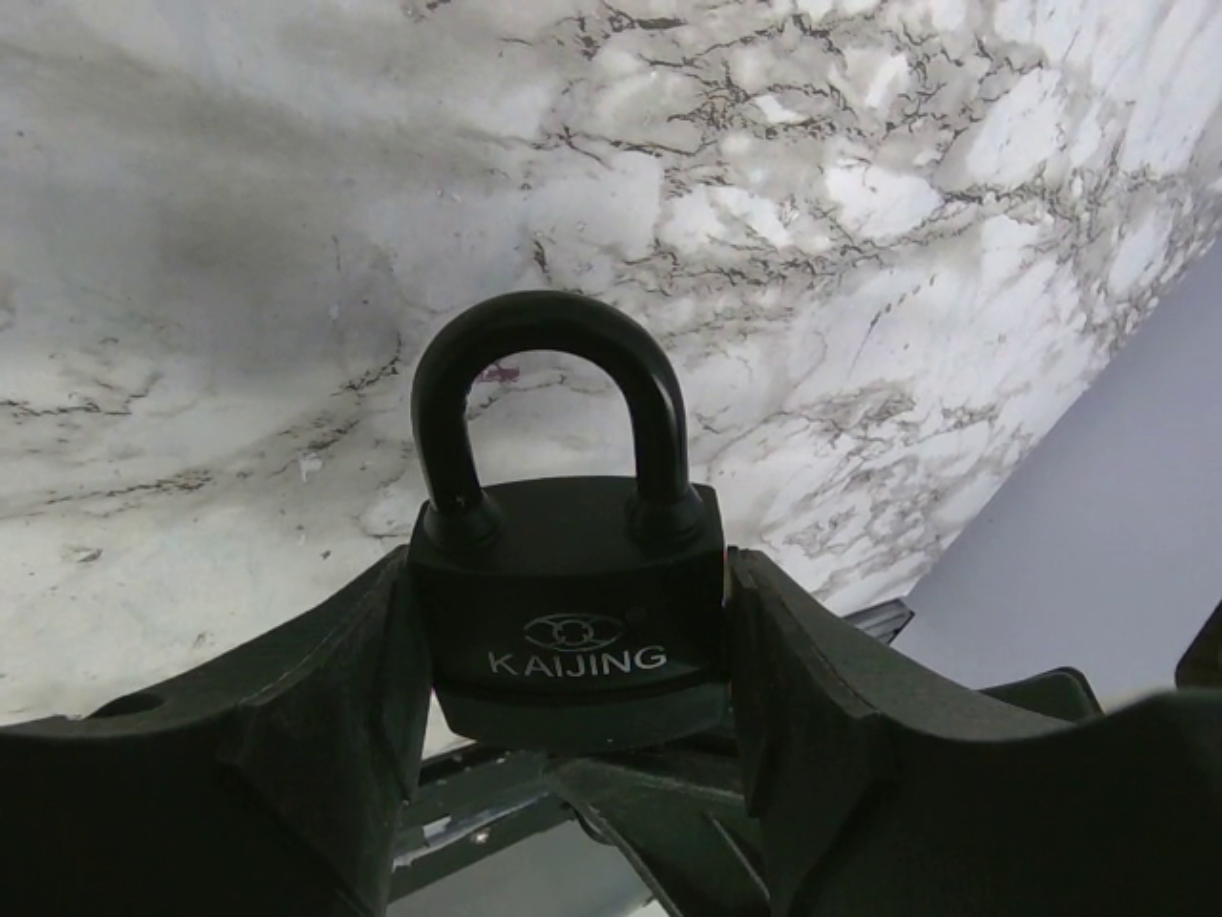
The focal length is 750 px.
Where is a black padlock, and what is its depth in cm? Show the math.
Pixel: (569, 593)
Endpoints: (416, 524), (720, 520)
Size in the image = √((720 − 416)² + (524 − 520)²) = 304 px
True size ≈ 5.1 cm
Distance = focal length × true size / size in the image = 750 × 5.1 / 304 = 12.6 cm
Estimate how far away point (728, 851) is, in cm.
16.9
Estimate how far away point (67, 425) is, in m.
0.148
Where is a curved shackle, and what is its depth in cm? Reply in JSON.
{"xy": [516, 323], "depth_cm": 10.0}
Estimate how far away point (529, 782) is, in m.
0.441
